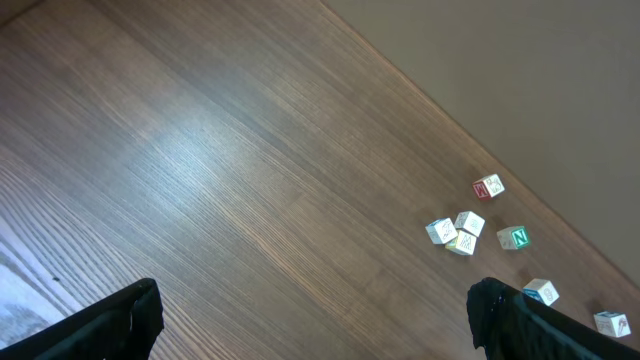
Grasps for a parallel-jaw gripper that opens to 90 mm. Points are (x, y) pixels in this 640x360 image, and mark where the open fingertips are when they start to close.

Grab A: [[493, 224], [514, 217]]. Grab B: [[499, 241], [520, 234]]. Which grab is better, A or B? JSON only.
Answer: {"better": "B", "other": "misses"}

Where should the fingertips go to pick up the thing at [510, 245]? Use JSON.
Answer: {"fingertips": [[498, 223], [521, 251]]}

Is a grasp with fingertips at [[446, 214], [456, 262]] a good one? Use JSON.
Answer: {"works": true}

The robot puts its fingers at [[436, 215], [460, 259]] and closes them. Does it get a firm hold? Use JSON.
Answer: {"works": true}

